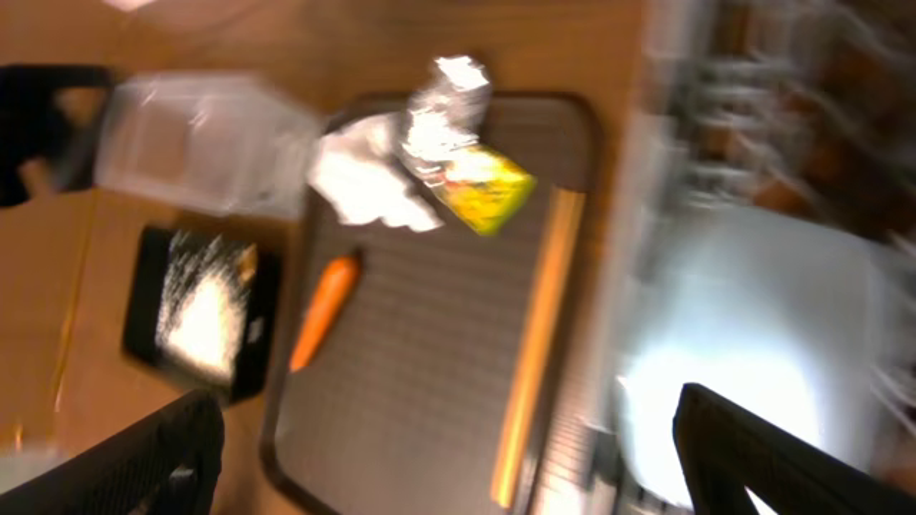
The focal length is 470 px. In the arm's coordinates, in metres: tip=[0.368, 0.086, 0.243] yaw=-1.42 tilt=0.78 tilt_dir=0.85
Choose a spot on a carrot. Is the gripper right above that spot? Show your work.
Carrot: at (341, 271)
Where the gripper would land: (662, 353)
Error right in the picture ≈ -0.274 m
Error up in the picture ≈ 0.067 m
Picture right, in the arm's axes = (cos(yaw), sin(yaw)) = (cos(-1.42), sin(-1.42)) = (0.150, -0.989)
Picture up, in the arm's axes = (-sin(yaw), cos(yaw)) = (0.989, 0.150)
Move = error right · picture right + error up · picture up = -0.274 · (0.150, -0.989) + 0.067 · (0.989, 0.150) = (0.025, 0.281) m
Target = tip + move = (0.368, 0.086) + (0.025, 0.281) = (0.393, 0.367) m
Distance to move = √(0.025² + 0.281²) = 0.282 m
Lined up (within 0.02 m)? 0.282 ≥ 0.02, so no
